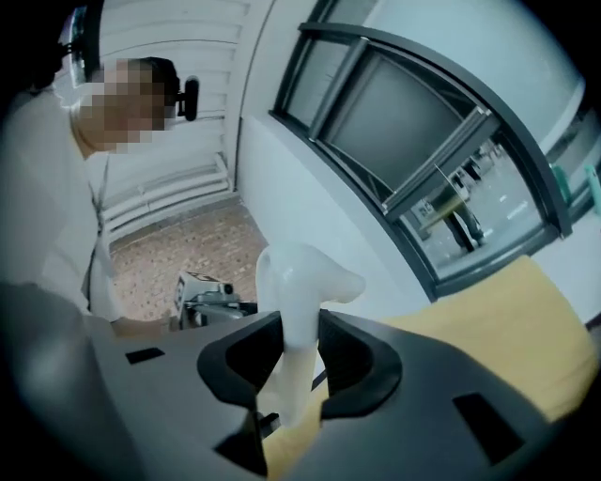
Tell me the distance from the viewpoint to point column 397, row 261. [m] Answer in JSON. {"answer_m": 0.74}
Tell me the distance from the viewpoint to point column 223, row 229. [m] Answer in JSON. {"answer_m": 1.63}
Tell me the distance from the viewpoint to point column 190, row 299. [m] Answer in JSON. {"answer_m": 0.17}
Tell me the distance from the viewpoint to point column 226, row 121. [m] Answer in JSON. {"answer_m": 1.17}
Tell me the distance from the viewpoint to point column 179, row 260. [m] Answer in JSON. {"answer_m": 1.26}
Tell me the distance from the viewpoint to point column 241, row 179. [m] Answer in JSON. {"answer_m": 1.69}
camera to point column 206, row 248 distance pls
[m] Answer in JSON. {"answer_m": 1.44}
